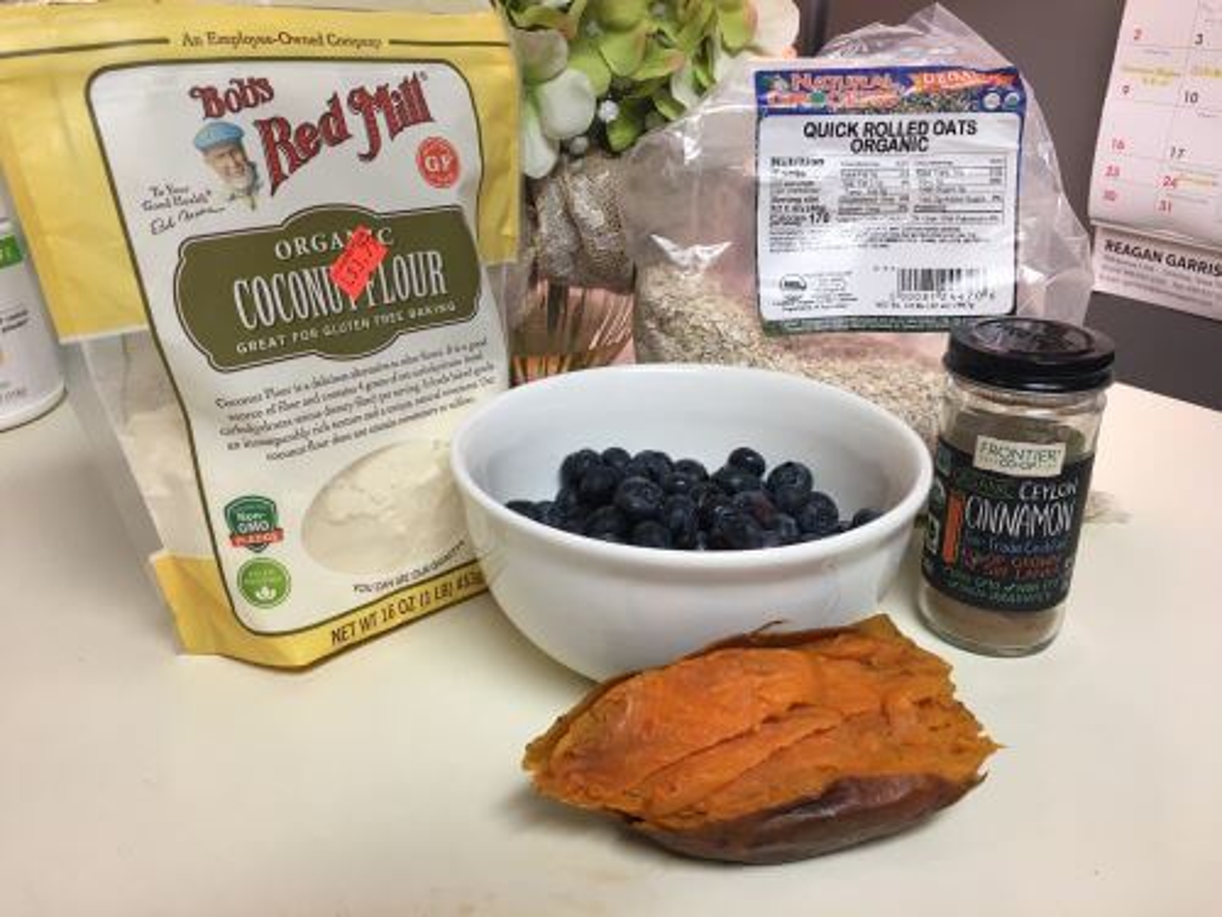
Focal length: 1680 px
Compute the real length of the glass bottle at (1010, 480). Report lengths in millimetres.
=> about 107 millimetres
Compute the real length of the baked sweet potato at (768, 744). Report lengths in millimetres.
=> about 128 millimetres
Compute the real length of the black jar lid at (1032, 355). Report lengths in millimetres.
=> about 52 millimetres
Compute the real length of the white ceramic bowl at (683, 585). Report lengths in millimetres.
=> about 142 millimetres
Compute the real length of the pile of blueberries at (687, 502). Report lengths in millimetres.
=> about 117 millimetres
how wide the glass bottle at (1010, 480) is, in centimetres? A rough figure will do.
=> about 5 centimetres
